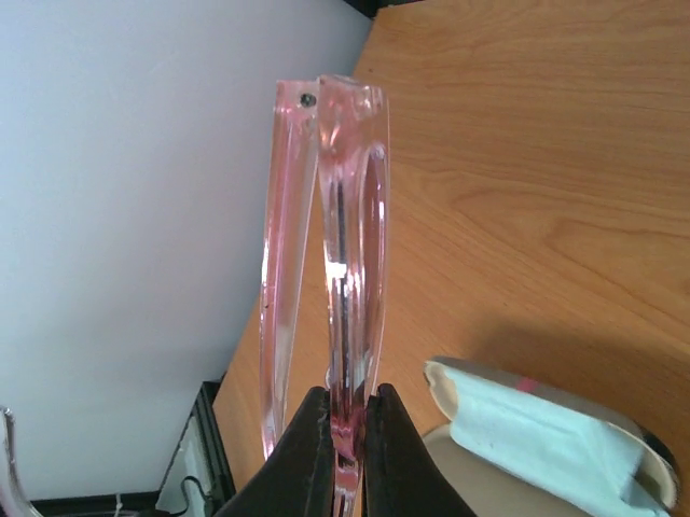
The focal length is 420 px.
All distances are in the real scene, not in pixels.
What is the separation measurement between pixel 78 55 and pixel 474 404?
2.048 feet

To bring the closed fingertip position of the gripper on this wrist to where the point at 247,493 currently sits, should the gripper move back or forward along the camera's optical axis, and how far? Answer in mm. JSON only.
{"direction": "back", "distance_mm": 43}

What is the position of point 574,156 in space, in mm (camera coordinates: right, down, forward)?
(168, -73, 306)

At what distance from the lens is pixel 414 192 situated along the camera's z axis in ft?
1.458

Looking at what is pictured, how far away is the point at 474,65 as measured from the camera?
41.4 centimetres

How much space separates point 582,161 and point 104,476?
95.2 centimetres

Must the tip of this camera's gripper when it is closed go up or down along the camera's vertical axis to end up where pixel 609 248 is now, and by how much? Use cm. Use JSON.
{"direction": "up", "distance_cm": 3.8}

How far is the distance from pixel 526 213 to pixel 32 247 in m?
0.657

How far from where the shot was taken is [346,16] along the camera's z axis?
2.190ft

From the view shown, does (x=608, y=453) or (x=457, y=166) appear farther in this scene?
(x=457, y=166)

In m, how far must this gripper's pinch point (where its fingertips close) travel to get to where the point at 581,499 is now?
0.221

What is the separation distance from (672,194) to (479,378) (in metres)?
0.161

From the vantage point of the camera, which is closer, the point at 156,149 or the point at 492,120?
the point at 492,120

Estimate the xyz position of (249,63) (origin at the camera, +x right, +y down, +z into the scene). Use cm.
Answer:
(-14.4, -29.3, 63.5)

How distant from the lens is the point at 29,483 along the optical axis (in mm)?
746

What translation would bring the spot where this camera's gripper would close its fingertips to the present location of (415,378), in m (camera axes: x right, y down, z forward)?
(0.062, 0.077, 0.284)

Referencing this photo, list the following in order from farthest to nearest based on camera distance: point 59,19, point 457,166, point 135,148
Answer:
1. point 135,148
2. point 59,19
3. point 457,166

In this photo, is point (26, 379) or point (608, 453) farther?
point (26, 379)

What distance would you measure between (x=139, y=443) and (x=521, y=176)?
83.6 cm

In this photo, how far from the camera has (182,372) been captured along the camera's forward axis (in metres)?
0.792

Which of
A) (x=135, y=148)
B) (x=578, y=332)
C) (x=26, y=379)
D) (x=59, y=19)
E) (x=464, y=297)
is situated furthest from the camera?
(x=26, y=379)

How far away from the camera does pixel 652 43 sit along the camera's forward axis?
10.99 inches

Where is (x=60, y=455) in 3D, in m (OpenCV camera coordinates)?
(-0.511, 0.358, 0.751)

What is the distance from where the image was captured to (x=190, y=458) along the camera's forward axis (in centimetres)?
76.7

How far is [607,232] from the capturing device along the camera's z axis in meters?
0.274

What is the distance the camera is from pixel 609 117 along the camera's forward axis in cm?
29.0

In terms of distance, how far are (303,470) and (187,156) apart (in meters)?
0.662
